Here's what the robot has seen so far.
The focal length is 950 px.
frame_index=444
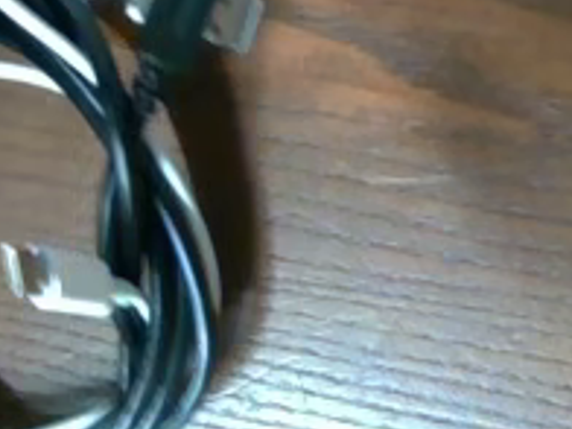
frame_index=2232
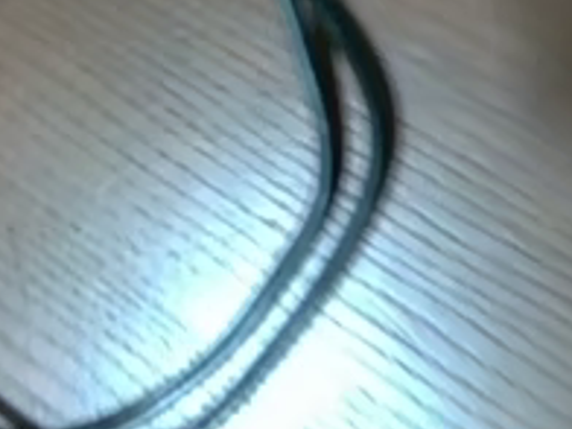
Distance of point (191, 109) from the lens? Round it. It's 21 centimetres away.
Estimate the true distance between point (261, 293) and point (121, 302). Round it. Around 4 centimetres, point to point.
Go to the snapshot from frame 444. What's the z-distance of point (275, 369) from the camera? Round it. Around 20 centimetres.
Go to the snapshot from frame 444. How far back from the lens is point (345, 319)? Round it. The depth is 19 centimetres.
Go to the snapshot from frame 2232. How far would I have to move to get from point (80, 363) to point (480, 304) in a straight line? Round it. The distance is about 10 centimetres.
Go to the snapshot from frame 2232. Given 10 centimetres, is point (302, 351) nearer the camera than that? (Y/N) N
